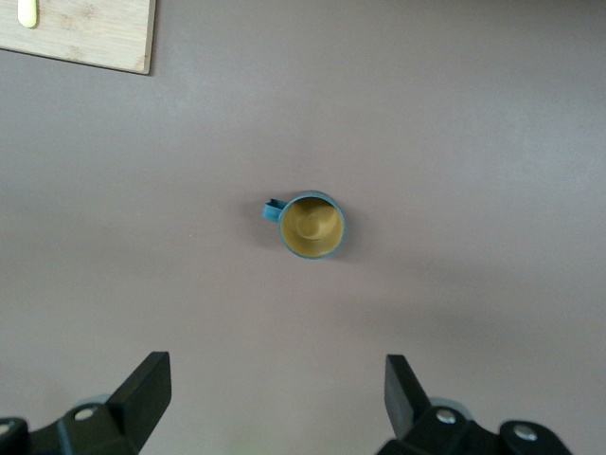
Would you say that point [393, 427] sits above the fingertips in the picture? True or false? false
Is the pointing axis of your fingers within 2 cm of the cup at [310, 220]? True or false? false
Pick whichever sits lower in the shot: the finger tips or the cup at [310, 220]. the finger tips
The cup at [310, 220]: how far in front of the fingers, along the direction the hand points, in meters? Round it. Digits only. 0.39
